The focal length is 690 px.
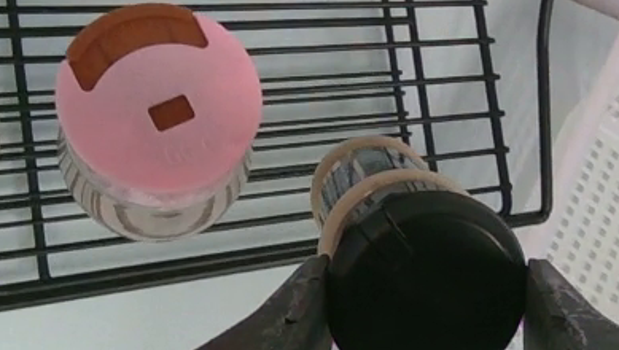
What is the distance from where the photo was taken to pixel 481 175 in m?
0.46

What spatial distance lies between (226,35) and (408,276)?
7.9cm

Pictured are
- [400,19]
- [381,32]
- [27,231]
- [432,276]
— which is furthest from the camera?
[381,32]

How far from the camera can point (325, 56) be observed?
1.457 ft

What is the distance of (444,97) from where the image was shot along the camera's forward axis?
18.08 inches

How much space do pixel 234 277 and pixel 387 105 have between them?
5.72 inches

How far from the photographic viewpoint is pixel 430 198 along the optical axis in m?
0.14

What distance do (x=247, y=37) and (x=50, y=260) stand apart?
0.550 feet

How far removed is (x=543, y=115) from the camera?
0.903ft

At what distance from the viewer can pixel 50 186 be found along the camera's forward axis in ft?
1.31

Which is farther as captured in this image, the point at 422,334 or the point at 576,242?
the point at 576,242

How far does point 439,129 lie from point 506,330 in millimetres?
327

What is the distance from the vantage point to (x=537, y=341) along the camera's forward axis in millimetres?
124

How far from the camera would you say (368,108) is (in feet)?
1.47

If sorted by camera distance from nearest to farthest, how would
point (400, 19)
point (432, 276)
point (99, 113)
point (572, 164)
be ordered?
point (432, 276), point (99, 113), point (572, 164), point (400, 19)

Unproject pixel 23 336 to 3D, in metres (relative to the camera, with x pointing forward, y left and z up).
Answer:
(0.392, 0.148, -0.086)

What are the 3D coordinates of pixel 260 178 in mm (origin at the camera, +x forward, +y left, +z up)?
(424, 27, -3)

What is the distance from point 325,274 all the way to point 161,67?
0.07m

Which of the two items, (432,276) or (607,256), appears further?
(607,256)

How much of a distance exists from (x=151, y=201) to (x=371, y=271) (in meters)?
0.06

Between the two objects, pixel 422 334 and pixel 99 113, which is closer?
pixel 422 334

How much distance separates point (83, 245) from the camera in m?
0.40

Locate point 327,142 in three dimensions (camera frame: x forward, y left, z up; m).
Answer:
(0.437, -0.013, 0.020)
